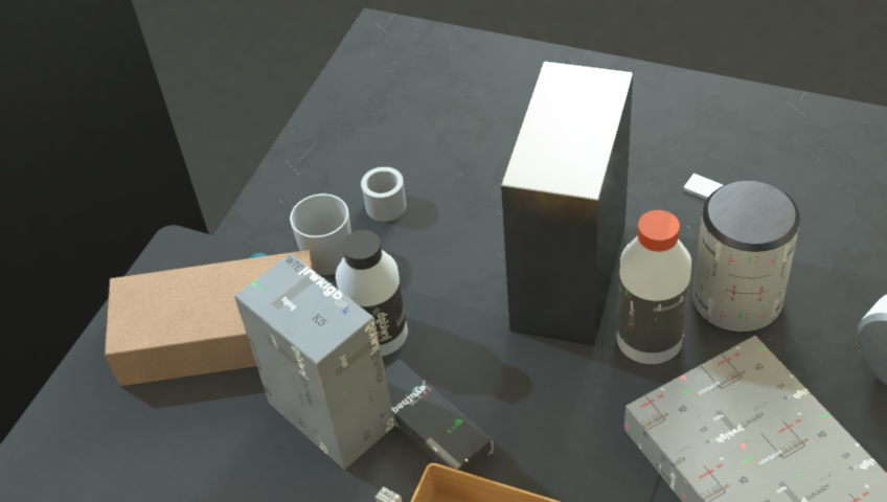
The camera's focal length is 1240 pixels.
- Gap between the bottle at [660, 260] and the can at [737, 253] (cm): 2.1 cm
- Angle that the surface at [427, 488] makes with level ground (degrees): 90 deg
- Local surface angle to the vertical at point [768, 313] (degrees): 0 deg
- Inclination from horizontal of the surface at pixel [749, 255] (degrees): 89 deg
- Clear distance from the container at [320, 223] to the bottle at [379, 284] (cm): 5.0 cm
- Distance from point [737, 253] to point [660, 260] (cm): 6.7 cm
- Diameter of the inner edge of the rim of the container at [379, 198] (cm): 2.8 cm
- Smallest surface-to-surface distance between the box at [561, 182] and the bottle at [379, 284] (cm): 8.6 cm
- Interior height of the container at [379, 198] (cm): 2.6 cm
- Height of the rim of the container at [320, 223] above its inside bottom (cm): 5.0 cm
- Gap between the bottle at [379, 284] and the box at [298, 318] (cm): 2.9 cm
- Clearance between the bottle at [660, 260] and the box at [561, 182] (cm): 1.5 cm
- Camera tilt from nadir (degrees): 41 deg
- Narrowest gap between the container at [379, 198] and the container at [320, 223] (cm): 3.4 cm
